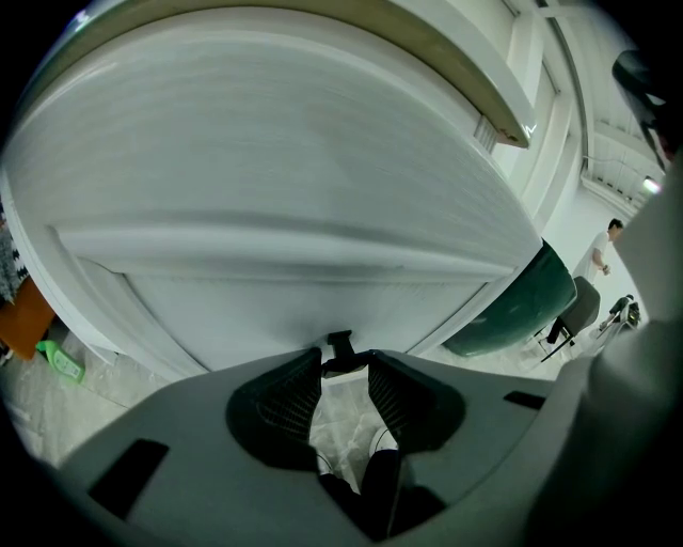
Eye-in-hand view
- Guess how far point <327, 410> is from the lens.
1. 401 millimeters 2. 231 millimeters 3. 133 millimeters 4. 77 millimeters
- 1
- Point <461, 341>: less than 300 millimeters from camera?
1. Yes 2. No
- 2
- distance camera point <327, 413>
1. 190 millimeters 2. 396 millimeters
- 2
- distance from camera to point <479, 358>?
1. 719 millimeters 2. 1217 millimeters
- 1
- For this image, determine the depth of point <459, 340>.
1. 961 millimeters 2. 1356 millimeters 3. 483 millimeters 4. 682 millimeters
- 4
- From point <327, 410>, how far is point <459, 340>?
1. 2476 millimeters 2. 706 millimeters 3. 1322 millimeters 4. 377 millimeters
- 2
